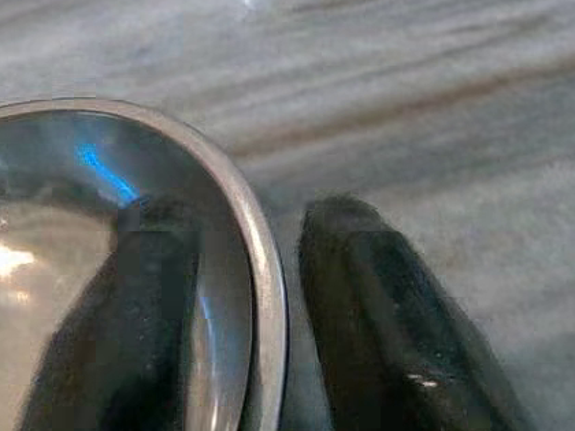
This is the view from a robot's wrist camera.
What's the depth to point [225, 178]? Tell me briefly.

Around 11.9 cm.

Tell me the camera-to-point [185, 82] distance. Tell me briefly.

19.2 cm.

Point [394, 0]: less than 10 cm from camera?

No.

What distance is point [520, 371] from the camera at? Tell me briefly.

Roughly 10.6 cm from the viewpoint.

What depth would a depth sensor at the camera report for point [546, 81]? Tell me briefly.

Point [546, 81] sits about 16.2 cm away.

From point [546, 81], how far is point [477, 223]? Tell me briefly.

approx 5.8 cm

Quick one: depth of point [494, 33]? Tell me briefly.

Estimated at 18.1 cm.

